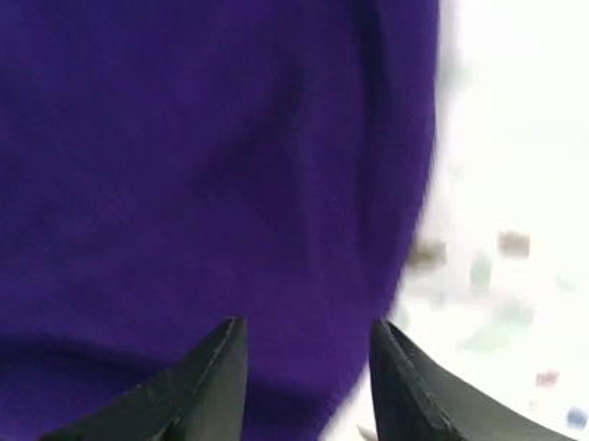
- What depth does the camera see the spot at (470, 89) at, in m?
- approximately 0.165 meters
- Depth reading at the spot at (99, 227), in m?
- approximately 0.193 meters
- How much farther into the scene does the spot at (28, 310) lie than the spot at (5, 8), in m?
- approximately 0.039 meters
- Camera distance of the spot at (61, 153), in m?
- approximately 0.174 meters
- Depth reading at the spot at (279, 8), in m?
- approximately 0.161 meters
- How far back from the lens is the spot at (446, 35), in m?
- approximately 0.161 meters
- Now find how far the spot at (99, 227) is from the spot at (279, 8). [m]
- approximately 0.091 meters
